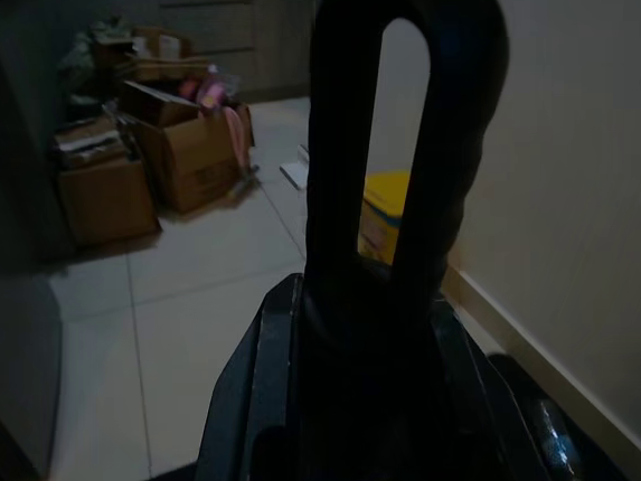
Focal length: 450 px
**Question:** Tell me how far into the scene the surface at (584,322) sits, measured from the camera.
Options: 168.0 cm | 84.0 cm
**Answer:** 84.0 cm

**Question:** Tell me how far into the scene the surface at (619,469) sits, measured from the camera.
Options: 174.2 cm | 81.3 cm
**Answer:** 81.3 cm

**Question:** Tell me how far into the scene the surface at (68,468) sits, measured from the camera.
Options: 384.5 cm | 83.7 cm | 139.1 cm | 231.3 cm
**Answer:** 83.7 cm

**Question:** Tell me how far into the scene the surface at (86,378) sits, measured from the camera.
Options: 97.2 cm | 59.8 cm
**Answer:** 97.2 cm

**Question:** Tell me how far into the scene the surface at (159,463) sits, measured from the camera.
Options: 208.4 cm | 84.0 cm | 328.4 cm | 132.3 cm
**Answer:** 84.0 cm

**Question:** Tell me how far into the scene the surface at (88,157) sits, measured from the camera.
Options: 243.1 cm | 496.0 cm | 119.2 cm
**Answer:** 119.2 cm

